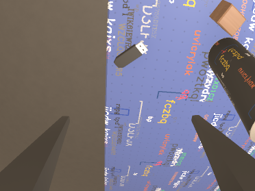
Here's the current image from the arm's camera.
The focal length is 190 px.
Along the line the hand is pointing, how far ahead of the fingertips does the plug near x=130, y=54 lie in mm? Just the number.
99

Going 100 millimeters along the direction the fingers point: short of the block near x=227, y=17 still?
No

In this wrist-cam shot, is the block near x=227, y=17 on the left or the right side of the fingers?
right

